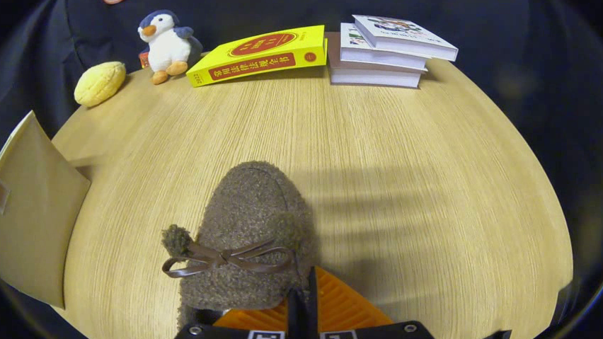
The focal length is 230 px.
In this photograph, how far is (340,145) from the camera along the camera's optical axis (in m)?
0.263

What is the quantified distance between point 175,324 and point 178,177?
18.6 cm

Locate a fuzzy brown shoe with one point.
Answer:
(249, 231)

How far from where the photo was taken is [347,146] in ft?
0.854

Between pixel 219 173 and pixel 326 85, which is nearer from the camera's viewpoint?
pixel 219 173

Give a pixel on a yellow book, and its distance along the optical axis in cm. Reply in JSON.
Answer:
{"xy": [260, 56], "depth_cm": 33.9}

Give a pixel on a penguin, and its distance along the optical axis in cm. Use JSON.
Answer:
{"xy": [166, 46], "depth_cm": 39.8}

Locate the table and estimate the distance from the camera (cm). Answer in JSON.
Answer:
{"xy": [408, 159], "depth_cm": 24.1}

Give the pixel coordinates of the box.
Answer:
[30, 216]

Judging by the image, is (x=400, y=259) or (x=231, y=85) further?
(x=231, y=85)

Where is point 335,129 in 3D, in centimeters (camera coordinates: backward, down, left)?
(-28.2, -5.6, -4.2)

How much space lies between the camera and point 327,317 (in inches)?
3.29

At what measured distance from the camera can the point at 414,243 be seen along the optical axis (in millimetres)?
176

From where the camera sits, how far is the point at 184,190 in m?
0.235

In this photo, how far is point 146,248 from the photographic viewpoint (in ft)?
0.613

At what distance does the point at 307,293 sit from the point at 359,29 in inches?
20.69

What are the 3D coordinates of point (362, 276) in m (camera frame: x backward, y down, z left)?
(-0.161, 0.097, -0.048)

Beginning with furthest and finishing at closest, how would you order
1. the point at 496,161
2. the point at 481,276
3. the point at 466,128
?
the point at 466,128
the point at 496,161
the point at 481,276

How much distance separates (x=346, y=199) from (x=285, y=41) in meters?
0.350

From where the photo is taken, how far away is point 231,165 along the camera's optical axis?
0.832 feet

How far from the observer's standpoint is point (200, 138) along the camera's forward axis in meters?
0.293

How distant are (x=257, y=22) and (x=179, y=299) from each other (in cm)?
70.6
